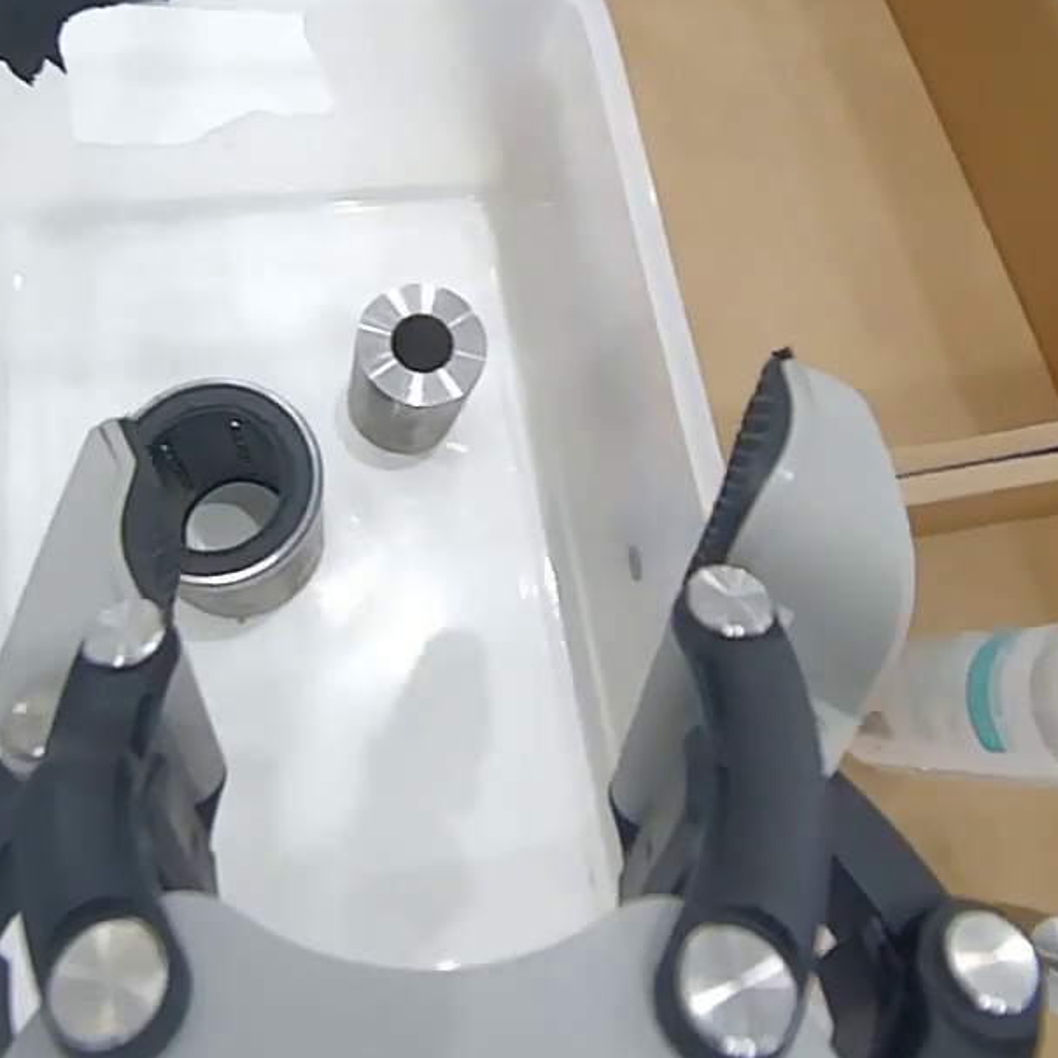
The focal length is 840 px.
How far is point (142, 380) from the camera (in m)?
0.28
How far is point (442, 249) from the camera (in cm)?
30.7
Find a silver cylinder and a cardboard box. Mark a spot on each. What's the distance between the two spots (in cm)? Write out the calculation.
Silver cylinder: at (423, 345), depth ≈ 24.4 cm
Cardboard box: at (983, 114), depth ≈ 34.0 cm
Difference across the image ≈ 25.3 cm
Depth difference = 34.0 - 24.4 = 9.6 cm
Total distance = sqrt(difference across the image^2 + depth difference^2) = sqrt(25.3^2 + 9.6^2) = 27.1 cm
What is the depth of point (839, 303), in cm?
32.1
